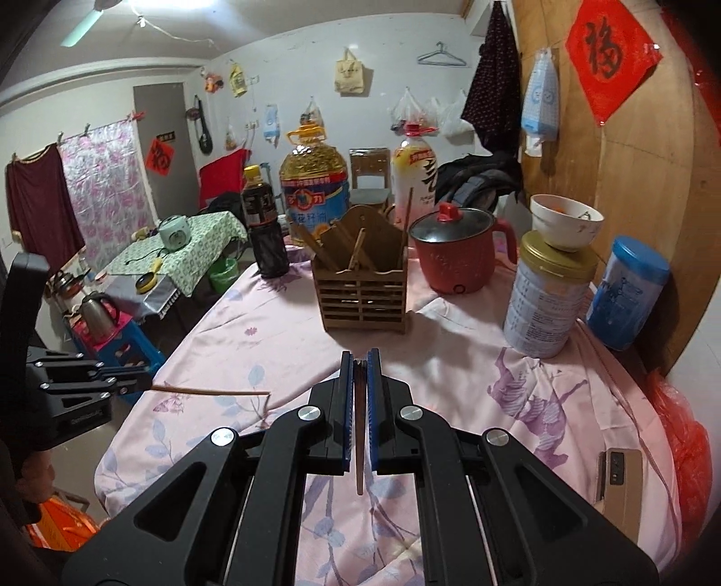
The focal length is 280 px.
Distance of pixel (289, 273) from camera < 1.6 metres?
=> Yes
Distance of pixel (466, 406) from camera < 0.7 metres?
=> Yes
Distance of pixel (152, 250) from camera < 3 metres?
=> Yes
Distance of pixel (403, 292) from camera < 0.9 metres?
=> Yes
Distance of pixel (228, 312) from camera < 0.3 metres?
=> No
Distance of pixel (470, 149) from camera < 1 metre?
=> No
